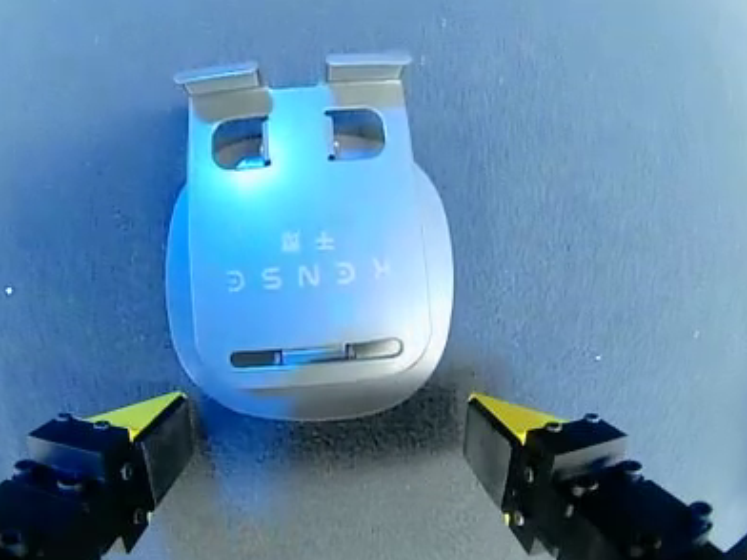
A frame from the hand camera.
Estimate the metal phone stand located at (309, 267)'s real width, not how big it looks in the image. About 8.3 cm
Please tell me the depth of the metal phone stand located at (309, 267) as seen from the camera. About 9.5 cm
